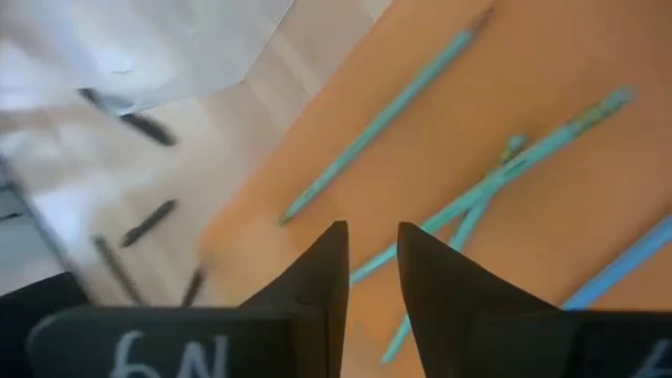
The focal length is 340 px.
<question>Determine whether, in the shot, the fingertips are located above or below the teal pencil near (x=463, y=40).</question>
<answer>Below.</answer>
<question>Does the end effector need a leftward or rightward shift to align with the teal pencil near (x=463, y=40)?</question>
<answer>Right.</answer>
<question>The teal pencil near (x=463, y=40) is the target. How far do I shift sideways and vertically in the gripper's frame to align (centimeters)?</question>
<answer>4.8cm right, then 6.4cm up.</answer>
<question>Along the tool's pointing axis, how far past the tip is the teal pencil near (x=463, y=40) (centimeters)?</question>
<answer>7.3cm.</answer>
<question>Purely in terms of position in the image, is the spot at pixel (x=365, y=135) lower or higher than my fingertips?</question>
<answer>Higher.</answer>
